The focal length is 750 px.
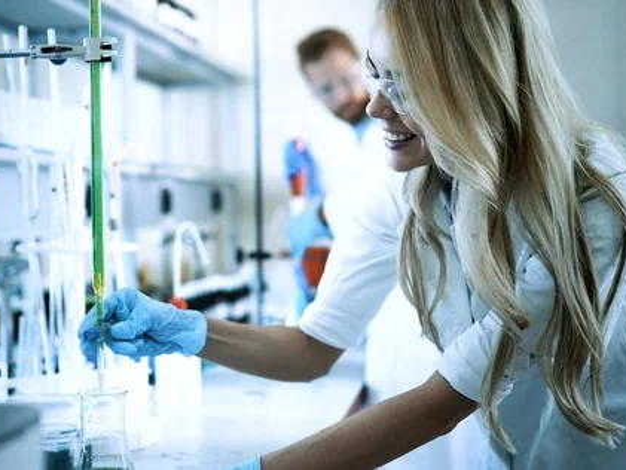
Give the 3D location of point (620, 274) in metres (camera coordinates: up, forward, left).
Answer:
(-0.05, 1.04, -0.41)

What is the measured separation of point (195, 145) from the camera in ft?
13.5

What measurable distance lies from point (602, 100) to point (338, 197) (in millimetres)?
2152

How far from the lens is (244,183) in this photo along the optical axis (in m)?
4.05

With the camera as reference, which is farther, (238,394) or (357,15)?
(357,15)

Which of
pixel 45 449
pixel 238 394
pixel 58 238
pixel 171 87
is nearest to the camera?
pixel 45 449

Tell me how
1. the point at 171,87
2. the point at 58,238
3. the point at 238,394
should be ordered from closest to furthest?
the point at 58,238
the point at 238,394
the point at 171,87

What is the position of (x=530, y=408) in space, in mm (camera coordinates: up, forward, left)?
(-287, 1272, -358)

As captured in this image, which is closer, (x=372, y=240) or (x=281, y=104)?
(x=372, y=240)

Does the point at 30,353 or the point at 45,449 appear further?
the point at 30,353

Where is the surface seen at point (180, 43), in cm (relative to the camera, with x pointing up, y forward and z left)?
(71, 276, 49)

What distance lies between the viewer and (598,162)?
1.10 metres

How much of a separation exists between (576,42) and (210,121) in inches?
75.1

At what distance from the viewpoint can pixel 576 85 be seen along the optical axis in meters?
3.79

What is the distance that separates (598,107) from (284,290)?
1795 mm

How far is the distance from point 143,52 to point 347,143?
4.66 feet

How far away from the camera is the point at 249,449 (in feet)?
4.08

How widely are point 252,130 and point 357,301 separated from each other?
282 cm

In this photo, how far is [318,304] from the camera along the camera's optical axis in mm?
1380

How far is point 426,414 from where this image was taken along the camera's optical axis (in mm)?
982

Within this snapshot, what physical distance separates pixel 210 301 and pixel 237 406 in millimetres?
1033

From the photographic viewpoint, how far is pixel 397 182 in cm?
146

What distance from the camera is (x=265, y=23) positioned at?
4070 millimetres
